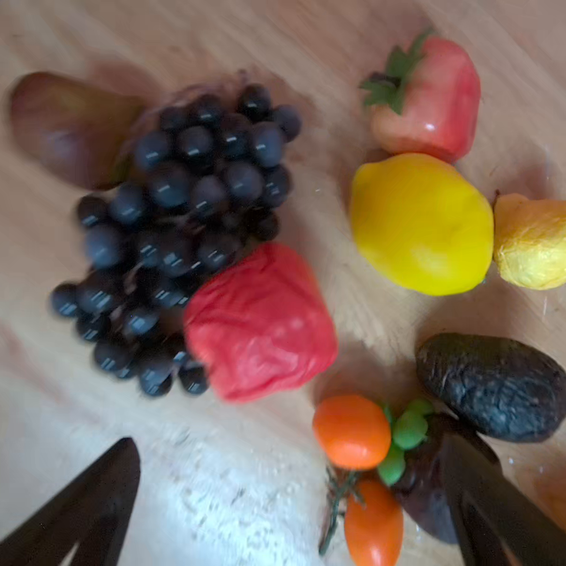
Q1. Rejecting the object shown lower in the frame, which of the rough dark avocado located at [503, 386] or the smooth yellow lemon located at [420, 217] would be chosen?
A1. the smooth yellow lemon

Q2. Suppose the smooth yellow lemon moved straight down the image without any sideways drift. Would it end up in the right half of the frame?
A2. yes

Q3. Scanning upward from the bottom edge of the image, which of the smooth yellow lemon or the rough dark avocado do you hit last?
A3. the smooth yellow lemon

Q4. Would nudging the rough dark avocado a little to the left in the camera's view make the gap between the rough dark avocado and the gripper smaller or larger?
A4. smaller

